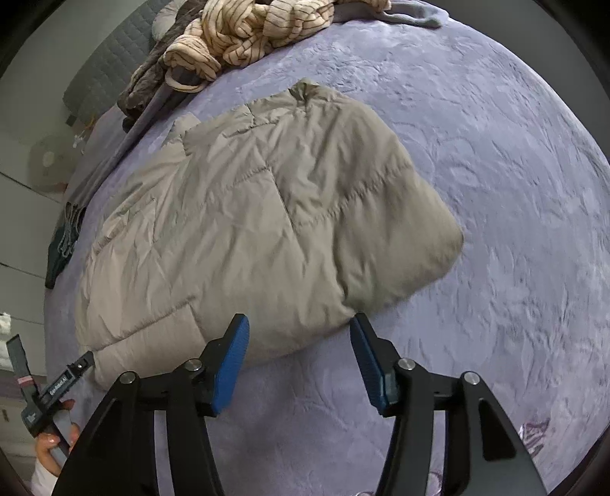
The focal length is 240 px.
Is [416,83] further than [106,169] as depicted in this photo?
No

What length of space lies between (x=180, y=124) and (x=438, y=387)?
1.104 feet

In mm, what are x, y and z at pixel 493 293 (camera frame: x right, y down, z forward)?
(133, 25, 119)

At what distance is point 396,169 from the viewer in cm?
13.3

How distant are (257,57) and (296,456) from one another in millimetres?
630

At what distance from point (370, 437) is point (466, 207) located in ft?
0.605

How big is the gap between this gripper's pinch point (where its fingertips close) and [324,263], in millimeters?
36

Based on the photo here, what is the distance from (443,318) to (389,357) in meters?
0.079

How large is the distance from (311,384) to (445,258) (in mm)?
125

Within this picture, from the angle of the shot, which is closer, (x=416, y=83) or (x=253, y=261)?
(x=253, y=261)

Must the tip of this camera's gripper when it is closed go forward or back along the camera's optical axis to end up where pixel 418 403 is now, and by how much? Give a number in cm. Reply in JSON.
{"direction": "back", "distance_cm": 7.5}

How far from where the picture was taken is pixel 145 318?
0.487ft

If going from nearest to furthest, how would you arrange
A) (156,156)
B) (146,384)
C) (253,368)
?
(146,384), (253,368), (156,156)

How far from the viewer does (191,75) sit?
36.4 centimetres

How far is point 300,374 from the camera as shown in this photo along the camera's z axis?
158 mm

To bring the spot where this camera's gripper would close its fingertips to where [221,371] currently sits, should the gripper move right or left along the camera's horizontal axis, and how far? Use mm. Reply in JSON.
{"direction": "left", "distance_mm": 29}

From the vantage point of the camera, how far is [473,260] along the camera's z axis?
0.438 feet

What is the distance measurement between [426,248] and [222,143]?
0.616 ft

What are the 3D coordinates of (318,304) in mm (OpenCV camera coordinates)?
(11, 26, 131)

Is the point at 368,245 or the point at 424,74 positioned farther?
the point at 424,74

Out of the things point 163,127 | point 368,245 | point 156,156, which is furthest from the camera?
point 163,127

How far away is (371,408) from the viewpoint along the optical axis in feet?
0.433

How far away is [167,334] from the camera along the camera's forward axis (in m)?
0.142

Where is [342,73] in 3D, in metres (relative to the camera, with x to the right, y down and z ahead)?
(0.057, -0.243, 0.237)

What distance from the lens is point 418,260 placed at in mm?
123

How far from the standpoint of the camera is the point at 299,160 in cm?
15.8

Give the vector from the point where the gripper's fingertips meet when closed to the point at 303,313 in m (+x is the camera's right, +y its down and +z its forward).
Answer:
(0.001, -0.005, 0.002)
